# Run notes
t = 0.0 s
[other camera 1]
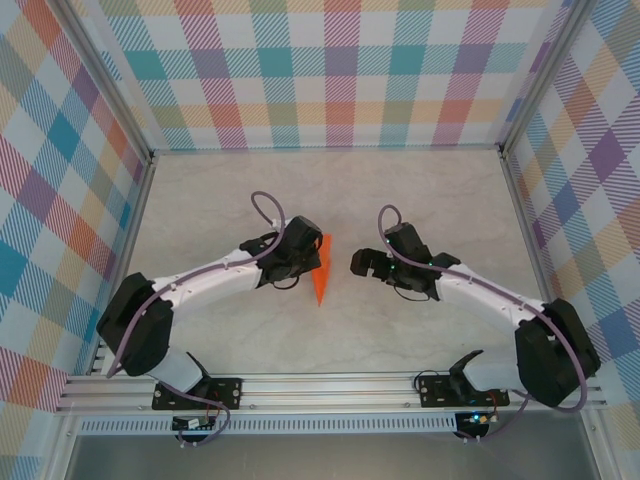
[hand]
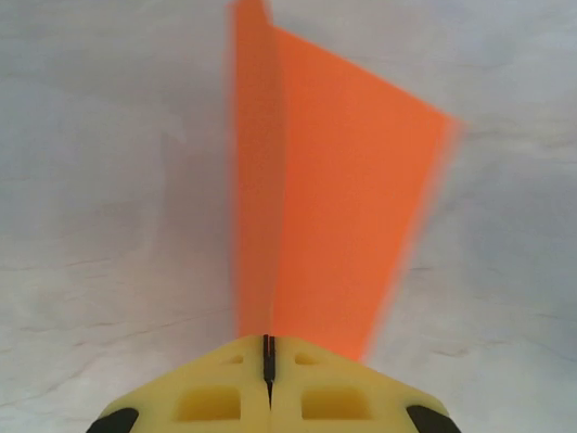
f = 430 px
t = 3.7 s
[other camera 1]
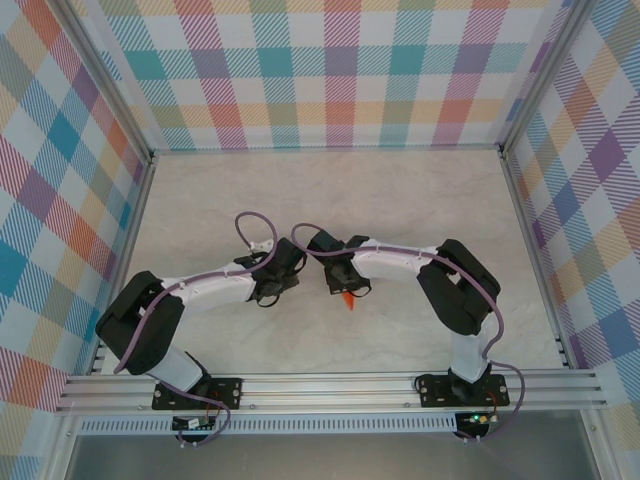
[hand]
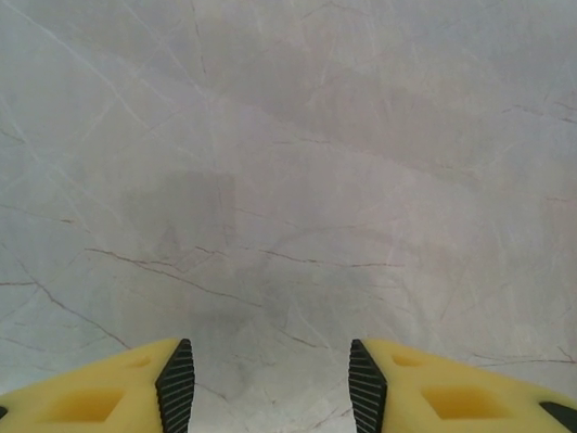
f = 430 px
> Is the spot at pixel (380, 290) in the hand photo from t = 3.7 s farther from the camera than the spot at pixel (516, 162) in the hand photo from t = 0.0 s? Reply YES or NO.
NO.
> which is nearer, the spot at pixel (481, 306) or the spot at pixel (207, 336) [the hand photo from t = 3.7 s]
The spot at pixel (207, 336).
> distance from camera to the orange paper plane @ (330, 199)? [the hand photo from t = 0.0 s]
0.217 metres.
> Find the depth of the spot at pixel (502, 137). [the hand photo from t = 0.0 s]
0.261 metres.
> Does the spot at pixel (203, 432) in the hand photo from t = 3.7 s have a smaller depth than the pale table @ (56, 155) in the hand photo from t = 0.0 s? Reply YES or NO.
YES.
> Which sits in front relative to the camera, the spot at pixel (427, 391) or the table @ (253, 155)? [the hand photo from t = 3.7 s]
The spot at pixel (427, 391).
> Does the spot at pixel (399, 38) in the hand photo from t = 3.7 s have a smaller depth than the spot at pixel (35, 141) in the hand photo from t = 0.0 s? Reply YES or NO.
YES.
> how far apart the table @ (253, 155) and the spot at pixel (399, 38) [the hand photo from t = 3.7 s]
0.059 metres.
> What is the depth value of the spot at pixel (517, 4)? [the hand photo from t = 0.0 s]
0.270 metres.
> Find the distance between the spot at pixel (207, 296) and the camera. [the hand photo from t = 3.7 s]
0.117 metres.
